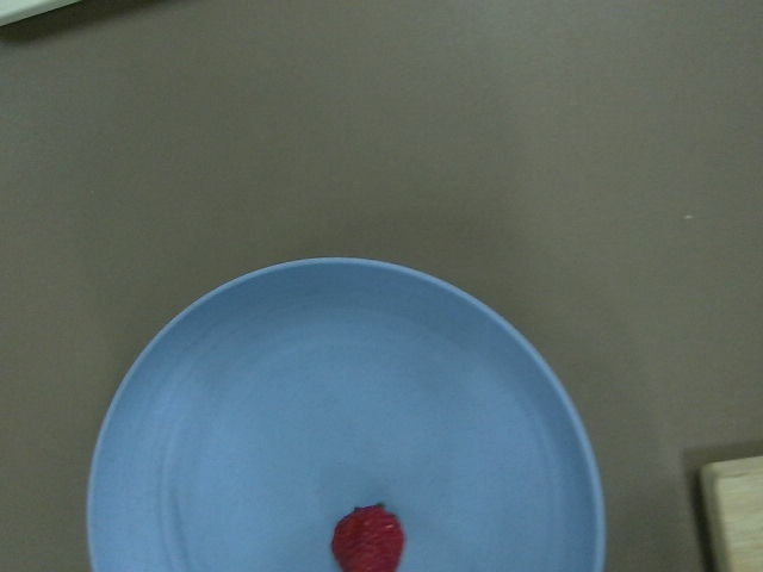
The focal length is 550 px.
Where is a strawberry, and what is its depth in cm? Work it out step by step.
Location: (370, 539)
Opposite edges: (333, 538), (403, 538)
Apparent size = 403 - 333 = 70 px
Physical size: about 2.9 cm
Distance = focal length * physical size / apparent size = 550 * 2.9 / 70 = 22.8 cm
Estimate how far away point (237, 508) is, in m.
0.237
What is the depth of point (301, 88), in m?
0.244
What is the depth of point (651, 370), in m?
0.220
